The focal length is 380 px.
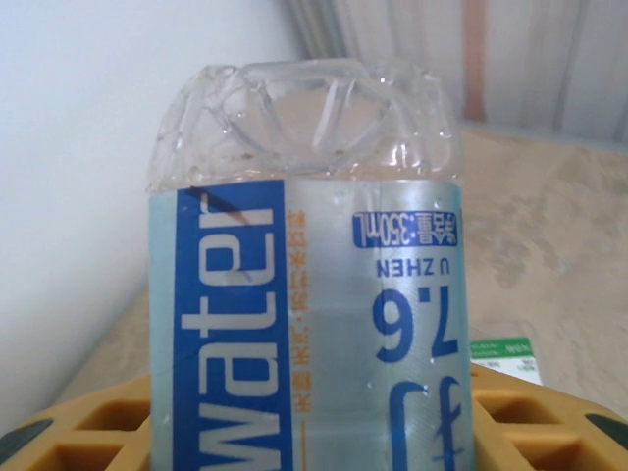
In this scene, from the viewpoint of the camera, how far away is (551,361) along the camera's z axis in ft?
1.189

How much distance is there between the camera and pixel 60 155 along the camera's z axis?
1.511 feet

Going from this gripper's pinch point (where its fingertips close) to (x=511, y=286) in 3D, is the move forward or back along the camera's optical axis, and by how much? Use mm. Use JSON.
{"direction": "forward", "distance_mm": 320}

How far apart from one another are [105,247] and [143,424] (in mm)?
547

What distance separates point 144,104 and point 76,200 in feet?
0.518

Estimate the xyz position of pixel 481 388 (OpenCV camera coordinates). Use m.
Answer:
(0.031, 0.028, 0.069)

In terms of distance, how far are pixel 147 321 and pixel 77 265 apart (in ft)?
0.405

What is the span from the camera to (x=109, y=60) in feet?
1.545

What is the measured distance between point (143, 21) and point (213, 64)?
0.119 meters

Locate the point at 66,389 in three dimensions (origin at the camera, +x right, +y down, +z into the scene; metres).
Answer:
(-0.348, 0.222, 0.539)

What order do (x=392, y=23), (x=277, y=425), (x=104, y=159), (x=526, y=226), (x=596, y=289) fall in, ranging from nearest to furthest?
(x=277, y=425) → (x=596, y=289) → (x=526, y=226) → (x=104, y=159) → (x=392, y=23)

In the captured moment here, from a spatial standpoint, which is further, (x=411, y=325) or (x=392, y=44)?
(x=392, y=44)

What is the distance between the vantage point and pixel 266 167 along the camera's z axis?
6.0 centimetres

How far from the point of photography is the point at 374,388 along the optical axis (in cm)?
5.3

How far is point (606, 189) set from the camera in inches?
17.23

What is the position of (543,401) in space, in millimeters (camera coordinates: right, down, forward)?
(39, 29, 64)

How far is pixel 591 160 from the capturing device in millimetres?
464

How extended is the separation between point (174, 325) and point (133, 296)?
609 millimetres

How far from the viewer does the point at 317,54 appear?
677 mm

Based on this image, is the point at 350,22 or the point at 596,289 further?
the point at 350,22

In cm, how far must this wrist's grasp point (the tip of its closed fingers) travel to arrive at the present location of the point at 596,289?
41.0

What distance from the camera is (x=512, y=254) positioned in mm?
433

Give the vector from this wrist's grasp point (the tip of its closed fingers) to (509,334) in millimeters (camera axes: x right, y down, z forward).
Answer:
(203, 69, 294)

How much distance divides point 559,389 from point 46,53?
62.9 cm

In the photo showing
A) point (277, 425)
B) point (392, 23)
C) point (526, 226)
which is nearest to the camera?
point (277, 425)

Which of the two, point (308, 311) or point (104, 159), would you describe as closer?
point (308, 311)

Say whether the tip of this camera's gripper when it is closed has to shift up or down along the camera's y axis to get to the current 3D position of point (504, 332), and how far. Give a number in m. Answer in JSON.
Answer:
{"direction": "down", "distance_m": 0.068}
